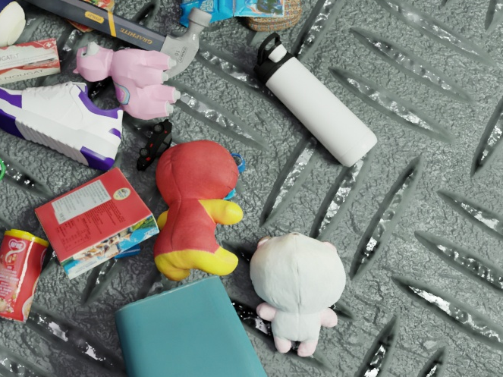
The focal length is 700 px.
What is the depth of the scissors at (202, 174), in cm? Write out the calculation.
Opposite edges: (160, 167), (243, 167)
Actual size across the view ≈ 13.2 cm
Apparent size = 243 - 160 = 83 px
Distance from the camera = focal length × actual size / apparent size = 700 × 13.2 / 83 = 111.3 cm
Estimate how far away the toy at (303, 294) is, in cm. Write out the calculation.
Opposite edges: (297, 232), (298, 355)
Actual size across the view ≈ 18.0 cm
Apparent size = √((298 - 297)² + (355 - 232)²) = 123 px
Distance from the camera = focal length × actual size / apparent size = 700 × 18.0 / 123 = 102.4 cm
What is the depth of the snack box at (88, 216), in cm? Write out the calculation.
Opposite edges: (51, 245), (140, 198)
Actual size across the view ≈ 14.7 cm
Apparent size = √((140 - 51)² + (245 - 198)²) = 101 px
Distance from the camera = focal length × actual size / apparent size = 700 × 14.7 / 101 = 101.9 cm
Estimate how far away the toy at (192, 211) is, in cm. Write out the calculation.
Opposite edges: (186, 142), (181, 280)
Actual size across the view ≈ 20.2 cm
Apparent size = √((186 - 181)² + (280 - 142)²) = 138 px
Distance from the camera = focal length × actual size / apparent size = 700 × 20.2 / 138 = 102.5 cm
